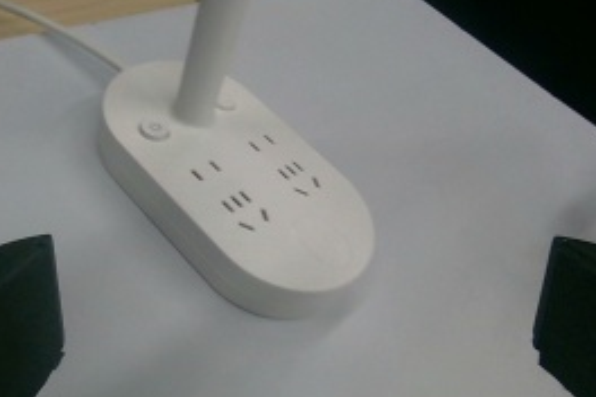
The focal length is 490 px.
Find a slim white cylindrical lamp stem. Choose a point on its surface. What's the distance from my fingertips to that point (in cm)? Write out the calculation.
Where the fingertips would meet: at (294, 251), depth ≈ 11.4 cm
Slim white cylindrical lamp stem: at (220, 25), depth ≈ 22.8 cm
Ahead = object depth - fingertip depth = 22.8 - 11.4 = 11.4 cm
Right of the fingertips ≈ -2.5 cm
Down from the fingertips ≈ -9.8 cm
Straight-line distance = sqrt(ahead^2 + right^2 + down^2) = sqrt(11.4^2 + (-2.5)^2 + (-9.8)^2) = 15.2 cm
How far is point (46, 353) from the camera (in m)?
0.082
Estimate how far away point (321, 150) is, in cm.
34.5
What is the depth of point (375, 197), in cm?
33.2
